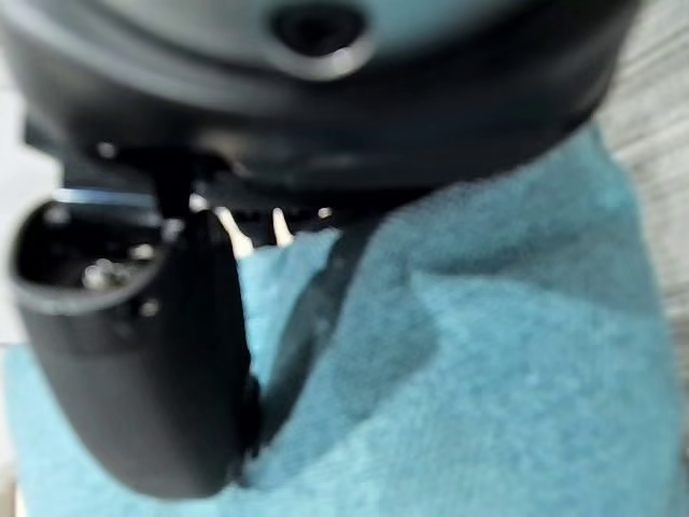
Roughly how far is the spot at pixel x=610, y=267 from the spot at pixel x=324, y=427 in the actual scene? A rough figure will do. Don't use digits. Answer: nine centimetres
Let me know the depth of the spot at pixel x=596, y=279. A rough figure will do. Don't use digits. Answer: nine centimetres
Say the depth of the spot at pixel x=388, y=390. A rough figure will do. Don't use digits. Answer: nine centimetres
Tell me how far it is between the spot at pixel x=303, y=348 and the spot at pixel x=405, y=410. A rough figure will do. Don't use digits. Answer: four centimetres
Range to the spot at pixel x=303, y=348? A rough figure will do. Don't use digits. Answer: ten centimetres
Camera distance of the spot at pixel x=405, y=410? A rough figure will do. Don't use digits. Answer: nine centimetres
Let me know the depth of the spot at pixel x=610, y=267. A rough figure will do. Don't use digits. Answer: nine centimetres
